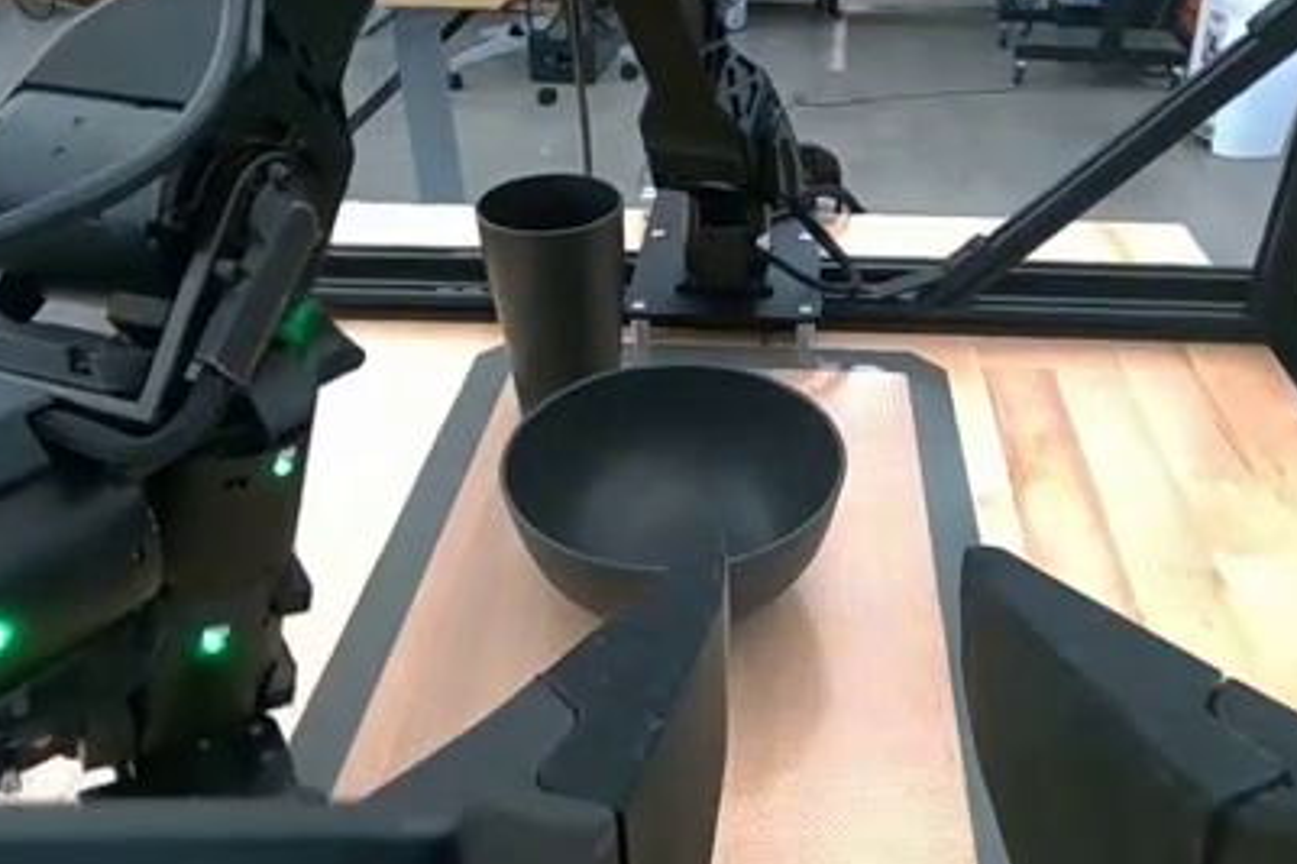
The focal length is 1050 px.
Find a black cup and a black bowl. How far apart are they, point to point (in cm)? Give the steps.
Black cup: pixel (548, 218), depth ≈ 56.5 cm
Black bowl: pixel (671, 454), depth ≈ 52.3 cm
Difference across the image ≈ 14.4 cm
Depth difference = 56.5 − 52.3 = 4.2 cm
Straight-line distance = √(difference across the image² + depth difference²) = √(14.4² + 4.2²) = 15.0 cm
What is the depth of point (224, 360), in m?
0.246
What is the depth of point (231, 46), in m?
0.251
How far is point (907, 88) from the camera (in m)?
3.815
